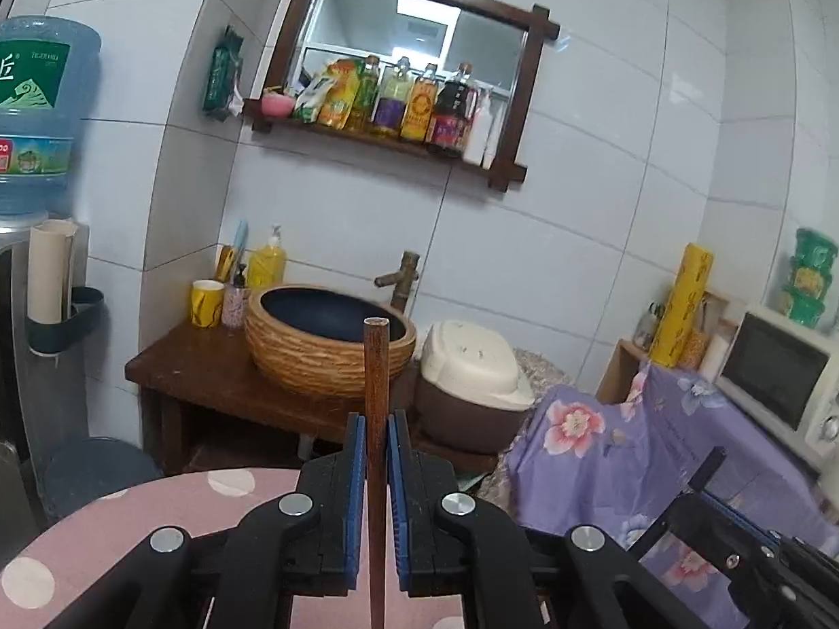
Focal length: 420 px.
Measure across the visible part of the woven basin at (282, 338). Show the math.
Real size: about 33.9 cm
Edges: (245, 325), (407, 362)
Apparent size = sqrt((407 - 245)^2 + (362 - 325)^2) = 166 px
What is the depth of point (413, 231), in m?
1.120
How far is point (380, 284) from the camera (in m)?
1.010
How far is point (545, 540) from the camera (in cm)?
7.2
